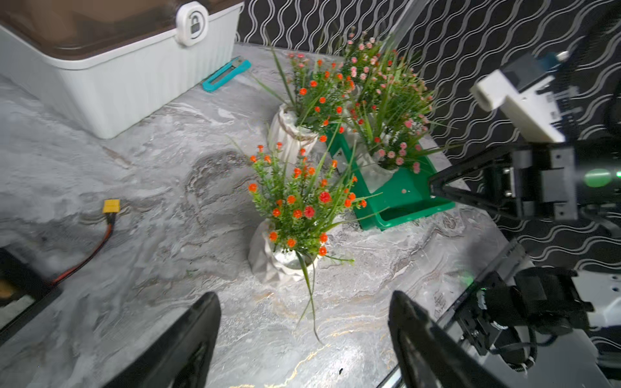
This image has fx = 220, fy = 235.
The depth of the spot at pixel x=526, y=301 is 37 cm.
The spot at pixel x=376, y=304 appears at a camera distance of 36 cm.
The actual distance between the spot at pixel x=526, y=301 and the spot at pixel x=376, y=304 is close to 25 cm.
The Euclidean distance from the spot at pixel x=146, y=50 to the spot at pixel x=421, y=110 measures 43 cm.
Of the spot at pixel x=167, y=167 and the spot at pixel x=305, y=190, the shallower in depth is the spot at pixel x=305, y=190.
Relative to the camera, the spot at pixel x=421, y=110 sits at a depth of 39 cm.
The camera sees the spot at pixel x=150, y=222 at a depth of 29 cm.
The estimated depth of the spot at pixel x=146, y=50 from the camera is 27 cm.
